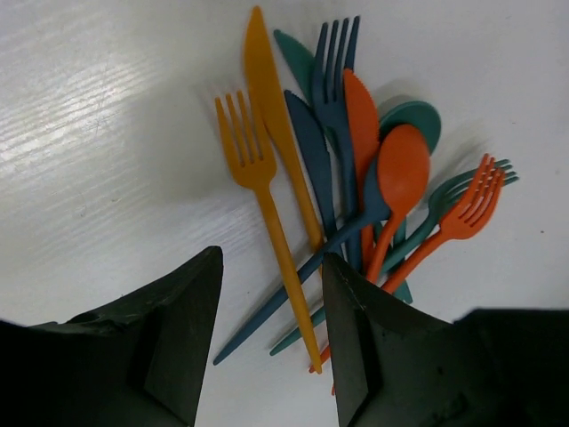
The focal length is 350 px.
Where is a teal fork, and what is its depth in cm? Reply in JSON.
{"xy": [449, 189], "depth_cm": 19.6}
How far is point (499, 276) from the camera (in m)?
0.262
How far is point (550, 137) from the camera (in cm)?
22.1
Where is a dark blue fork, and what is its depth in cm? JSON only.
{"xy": [336, 76], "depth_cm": 16.2}
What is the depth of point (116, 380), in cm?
6.2
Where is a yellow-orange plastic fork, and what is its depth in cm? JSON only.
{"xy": [252, 169], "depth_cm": 17.2}
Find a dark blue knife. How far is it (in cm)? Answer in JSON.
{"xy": [311, 151], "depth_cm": 17.6}
